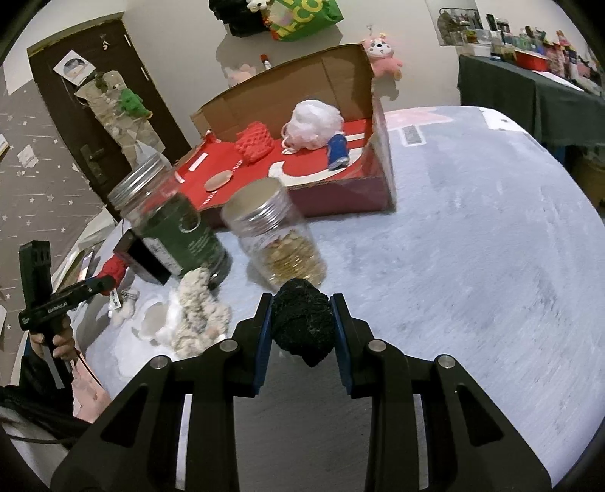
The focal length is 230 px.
<question>Of the small jar at column 276, row 234 and the black pom-pom at column 302, row 319, which lies nearer to the camera?
Options: the black pom-pom | the small jar</question>
<answer>the black pom-pom</answer>
<question>Tell me how far into the scene the spot at pixel column 388, row 203 sits, measured from the camera.
Options: 14.8 in | 7.0 in | 4.8 in | 10.2 in</question>
<answer>7.0 in</answer>
<question>From this vantage point, how far off is the spot at pixel column 339, row 190?
Options: 6.9 in | 3.9 in | 2.2 in</question>
<answer>6.9 in</answer>
<question>please estimate depth for the big dark jar at column 174, row 223
Options: 3.9 in | 6.5 in</question>
<answer>6.5 in</answer>
<question>The spot at pixel column 157, row 168 or the spot at pixel column 191, row 144, which one's closer?
Options: the spot at pixel column 157, row 168 | the spot at pixel column 191, row 144</question>
<answer>the spot at pixel column 157, row 168</answer>
